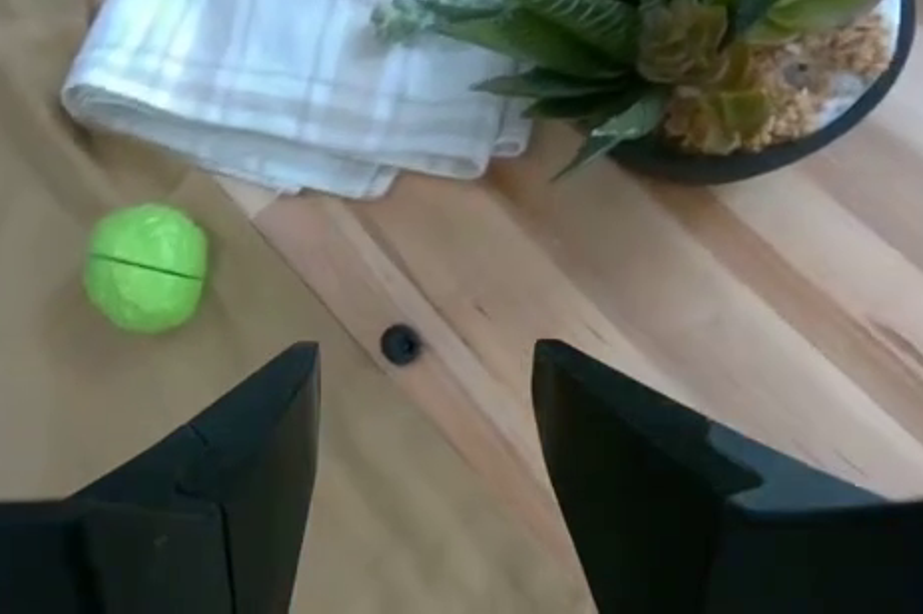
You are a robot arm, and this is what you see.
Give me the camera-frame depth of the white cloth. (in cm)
28 cm
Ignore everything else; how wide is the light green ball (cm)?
4 cm
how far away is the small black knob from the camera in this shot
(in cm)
25 cm
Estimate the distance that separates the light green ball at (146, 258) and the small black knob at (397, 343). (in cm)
10 cm
